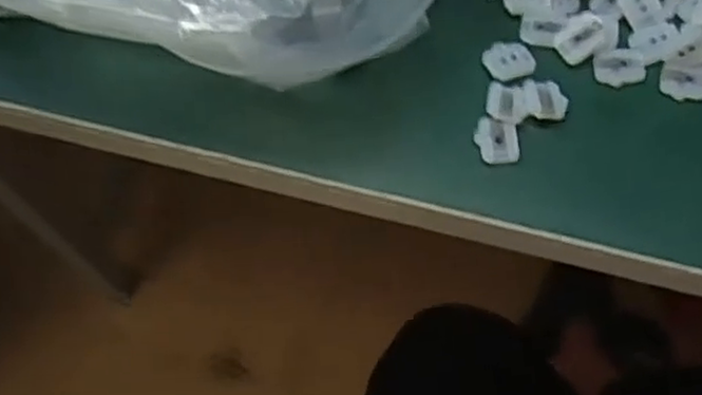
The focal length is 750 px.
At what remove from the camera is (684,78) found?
1.059 ft

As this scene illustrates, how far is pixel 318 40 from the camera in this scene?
13.47 inches

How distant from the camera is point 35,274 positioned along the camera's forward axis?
109.6 cm

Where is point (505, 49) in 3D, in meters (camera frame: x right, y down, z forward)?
(0.071, -0.066, 0.344)

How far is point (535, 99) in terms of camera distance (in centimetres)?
32.7

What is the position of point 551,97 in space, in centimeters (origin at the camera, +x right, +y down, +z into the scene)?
(8.8, -4.3, 32.6)

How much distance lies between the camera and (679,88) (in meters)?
0.323

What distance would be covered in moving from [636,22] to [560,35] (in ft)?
0.120

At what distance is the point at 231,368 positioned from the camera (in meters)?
1.078

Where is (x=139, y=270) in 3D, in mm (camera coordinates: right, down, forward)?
(-305, 113, 1147)

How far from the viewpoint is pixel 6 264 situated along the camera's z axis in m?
1.081

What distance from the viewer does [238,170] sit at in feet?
1.124

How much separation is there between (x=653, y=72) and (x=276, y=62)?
16.5cm

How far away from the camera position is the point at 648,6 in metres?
0.342
